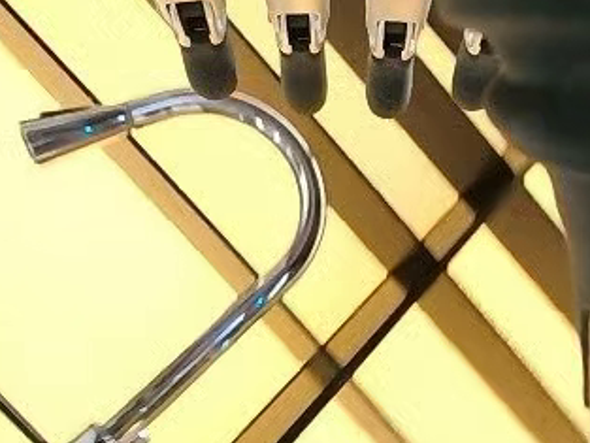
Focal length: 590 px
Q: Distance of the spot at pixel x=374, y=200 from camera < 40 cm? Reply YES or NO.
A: NO
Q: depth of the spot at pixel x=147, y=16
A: 65.8 cm
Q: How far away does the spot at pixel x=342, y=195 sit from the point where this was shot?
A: 67.4 cm
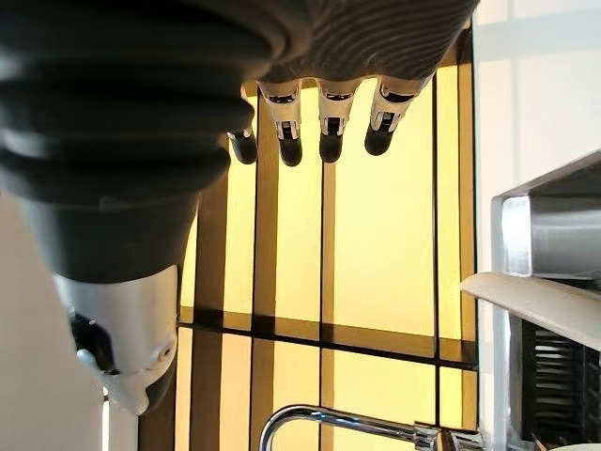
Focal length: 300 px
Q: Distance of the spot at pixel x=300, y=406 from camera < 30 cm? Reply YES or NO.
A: NO
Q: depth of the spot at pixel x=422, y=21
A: 7.0 cm
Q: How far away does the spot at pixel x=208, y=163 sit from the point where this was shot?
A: 6.1 cm
